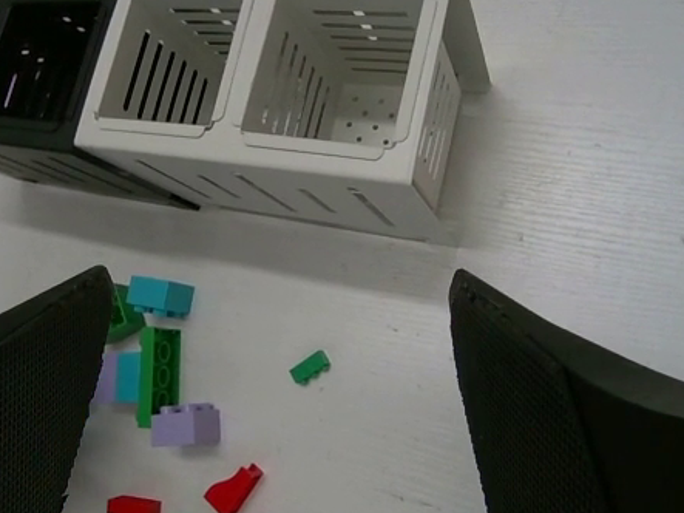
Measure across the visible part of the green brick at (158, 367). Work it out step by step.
Physical size ≈ 5.3 cm
Edges: (157, 412), (160, 330)
Size in the image = √((160 − 157)² + (412 − 330)²) = 82 px
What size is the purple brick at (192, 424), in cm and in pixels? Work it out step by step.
Physical size ≈ 4.3 cm
Edges: (152, 424), (220, 424)
Size in the image = 220 − 152 = 68 px
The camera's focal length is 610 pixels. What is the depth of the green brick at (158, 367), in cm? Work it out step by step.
Depth = focal length × physical size ÷ size in the image = 610 × 5.3 ÷ 82 = 39.4 cm
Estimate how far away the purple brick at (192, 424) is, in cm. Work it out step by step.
Depth = focal length × physical size ÷ size in the image = 610 × 4.3 ÷ 68 = 38.6 cm
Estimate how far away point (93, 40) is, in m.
0.337
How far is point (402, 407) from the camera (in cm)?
35.3
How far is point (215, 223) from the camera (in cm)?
43.3
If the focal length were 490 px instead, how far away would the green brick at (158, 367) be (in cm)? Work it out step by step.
Depth = focal length × physical size ÷ size in the image = 490 × 5.3 ÷ 82 = 31.7 cm
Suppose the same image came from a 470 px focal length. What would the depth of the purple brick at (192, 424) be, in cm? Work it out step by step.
Depth = focal length × physical size ÷ size in the image = 470 × 4.3 ÷ 68 = 29.7 cm
